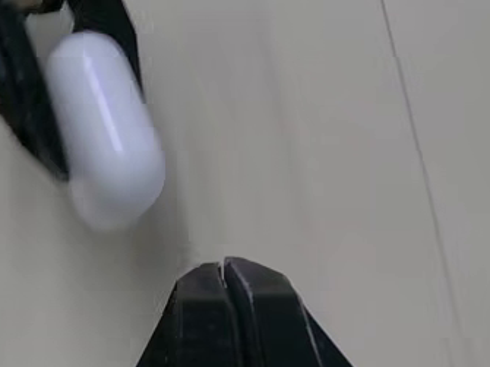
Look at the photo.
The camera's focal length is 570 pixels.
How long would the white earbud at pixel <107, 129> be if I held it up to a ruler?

approximately 53 millimeters

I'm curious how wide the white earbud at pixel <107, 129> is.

approximately 24 millimeters

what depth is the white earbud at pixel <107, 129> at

approximately 142 millimeters

